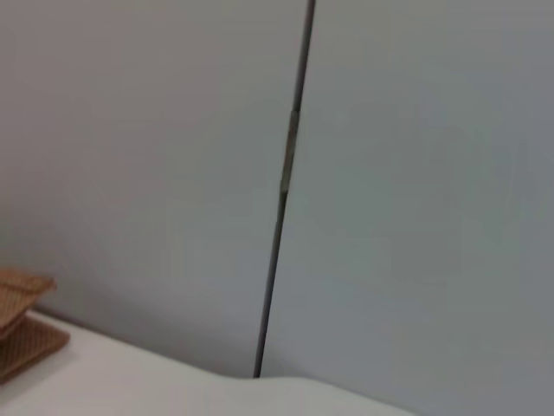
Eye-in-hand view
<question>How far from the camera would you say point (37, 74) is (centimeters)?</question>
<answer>32 centimeters</answer>
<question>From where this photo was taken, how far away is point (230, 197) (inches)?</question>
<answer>12 inches</answer>
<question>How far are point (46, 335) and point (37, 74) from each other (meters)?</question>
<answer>0.16 meters</answer>
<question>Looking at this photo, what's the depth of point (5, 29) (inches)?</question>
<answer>12 inches</answer>
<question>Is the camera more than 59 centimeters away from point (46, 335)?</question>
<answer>No</answer>
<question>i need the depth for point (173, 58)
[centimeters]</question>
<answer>28 centimeters</answer>
